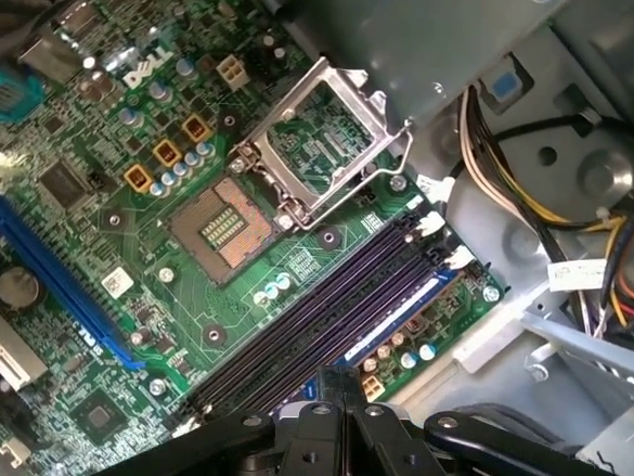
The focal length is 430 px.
[request] How far does the motherboard @ <103, 145> lie from the point of view of this shot? Reply in plain English.
[reply] 8.2in, roughly.
[request] Between the surface at <33, 252> and the surface at <470, 452>, which is at greater depth? Reply in plain English.
[reply] It's the surface at <33, 252>.
[request] Which one is more distant from the lens: the surface at <559, 163> or the surface at <388, 330>? Reply in plain English.
[reply] Farther: the surface at <559, 163>
[request] What distance separates the surface at <203, 11> from the camera? Reply in plain English.
[reply] Maybe 8.2in.
